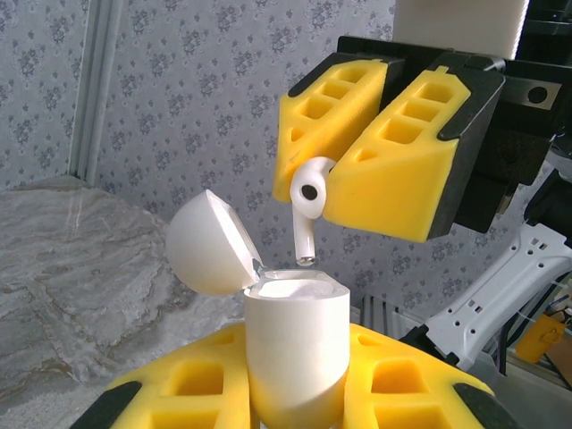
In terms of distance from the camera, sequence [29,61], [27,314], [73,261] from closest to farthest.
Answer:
[27,314] < [73,261] < [29,61]

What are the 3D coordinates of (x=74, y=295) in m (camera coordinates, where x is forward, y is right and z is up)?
(0.490, -0.295, -0.114)

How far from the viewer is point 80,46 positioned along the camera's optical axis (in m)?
0.688

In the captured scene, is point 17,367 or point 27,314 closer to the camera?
point 17,367

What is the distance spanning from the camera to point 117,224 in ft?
2.242

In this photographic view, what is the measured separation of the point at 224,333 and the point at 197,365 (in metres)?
0.012

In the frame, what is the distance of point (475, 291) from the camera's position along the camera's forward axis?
38.8 centimetres

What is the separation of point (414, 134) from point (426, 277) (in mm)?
661

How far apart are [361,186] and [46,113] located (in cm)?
80.2

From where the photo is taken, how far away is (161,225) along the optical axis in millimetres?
739

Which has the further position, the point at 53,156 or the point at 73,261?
the point at 53,156

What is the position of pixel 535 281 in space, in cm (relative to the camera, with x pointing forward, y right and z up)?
(36.8, 26.7, -7.0)

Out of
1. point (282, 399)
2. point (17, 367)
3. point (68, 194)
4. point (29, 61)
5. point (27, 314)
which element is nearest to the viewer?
point (282, 399)

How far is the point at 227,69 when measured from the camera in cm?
65.8

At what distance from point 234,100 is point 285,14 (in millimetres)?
175

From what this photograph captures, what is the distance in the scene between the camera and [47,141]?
0.723 metres

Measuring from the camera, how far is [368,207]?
0.094 m

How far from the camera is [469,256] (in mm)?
661

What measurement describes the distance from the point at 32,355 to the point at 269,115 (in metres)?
0.514

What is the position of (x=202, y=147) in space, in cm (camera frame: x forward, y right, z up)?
(71.7, -16.7, 13.6)

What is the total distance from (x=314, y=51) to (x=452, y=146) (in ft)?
1.962

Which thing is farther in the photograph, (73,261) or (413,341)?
(73,261)

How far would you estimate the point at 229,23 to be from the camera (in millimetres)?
632
